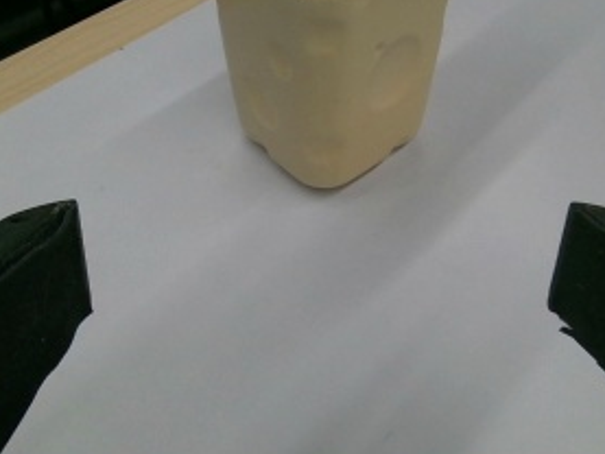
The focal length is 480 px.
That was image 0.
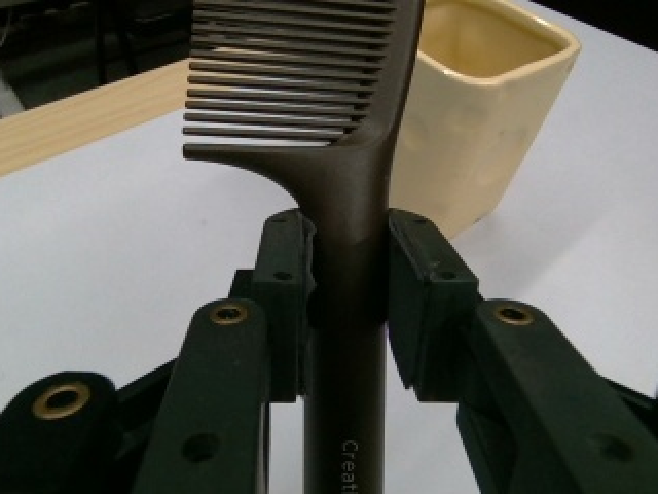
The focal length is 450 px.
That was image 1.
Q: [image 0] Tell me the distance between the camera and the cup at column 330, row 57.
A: I'd say 176 millimeters.
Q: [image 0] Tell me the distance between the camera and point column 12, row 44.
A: It's 1497 millimeters away.
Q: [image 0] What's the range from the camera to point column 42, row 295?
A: I'd estimate 77 millimeters.
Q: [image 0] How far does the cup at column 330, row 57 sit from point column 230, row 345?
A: Straight line: 123 millimeters.
